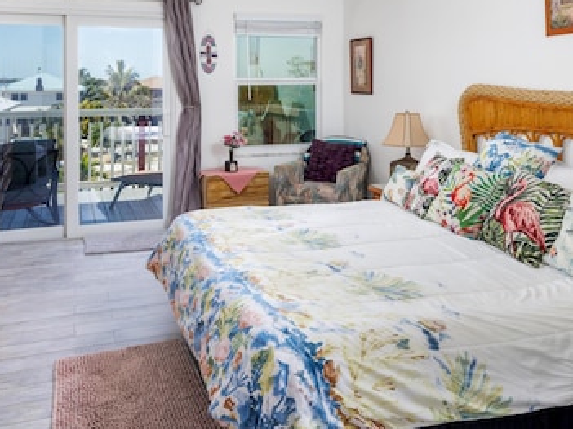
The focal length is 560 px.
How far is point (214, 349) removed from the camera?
199cm

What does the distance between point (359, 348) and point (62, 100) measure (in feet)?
13.2

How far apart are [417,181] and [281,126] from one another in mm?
2521

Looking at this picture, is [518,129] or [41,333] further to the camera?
[518,129]

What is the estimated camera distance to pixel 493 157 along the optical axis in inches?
133

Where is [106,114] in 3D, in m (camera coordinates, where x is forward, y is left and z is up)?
(5.01, 1.69, 0.93)

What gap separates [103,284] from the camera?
12.8 ft

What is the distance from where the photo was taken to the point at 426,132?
15.2 feet

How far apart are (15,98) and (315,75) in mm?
2974

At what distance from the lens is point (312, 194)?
5052 mm

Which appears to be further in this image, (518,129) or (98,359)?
(518,129)

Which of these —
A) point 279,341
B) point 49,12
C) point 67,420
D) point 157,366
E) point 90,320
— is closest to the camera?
point 279,341

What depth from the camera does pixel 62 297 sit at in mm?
3632

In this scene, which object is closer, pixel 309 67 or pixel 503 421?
pixel 503 421

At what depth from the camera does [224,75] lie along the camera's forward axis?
17.6ft

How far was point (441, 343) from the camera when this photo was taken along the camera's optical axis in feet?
6.13

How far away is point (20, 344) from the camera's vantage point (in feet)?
9.71

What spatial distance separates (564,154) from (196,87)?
3.05 m

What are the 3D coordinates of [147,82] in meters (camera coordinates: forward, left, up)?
(5.11, 1.33, 1.26)

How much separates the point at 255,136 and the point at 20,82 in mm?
2310

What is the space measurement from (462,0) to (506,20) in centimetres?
47

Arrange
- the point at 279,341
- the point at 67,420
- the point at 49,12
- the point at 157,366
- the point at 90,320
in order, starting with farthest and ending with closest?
1. the point at 49,12
2. the point at 90,320
3. the point at 157,366
4. the point at 67,420
5. the point at 279,341

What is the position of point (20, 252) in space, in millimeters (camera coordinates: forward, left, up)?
(4556, 2267, -321)
